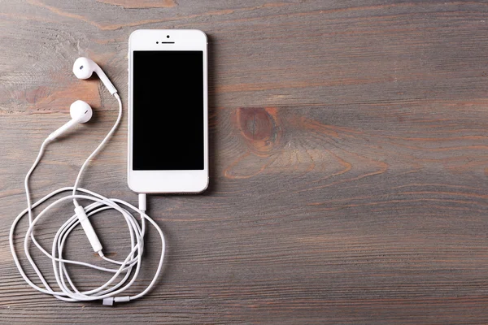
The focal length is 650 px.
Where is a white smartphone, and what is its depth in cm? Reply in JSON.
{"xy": [167, 110], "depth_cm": 49.8}
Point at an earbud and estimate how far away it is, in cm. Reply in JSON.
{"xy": [89, 70], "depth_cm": 49.6}
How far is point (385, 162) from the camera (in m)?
0.507
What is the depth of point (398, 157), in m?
0.508
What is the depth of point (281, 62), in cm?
51.4
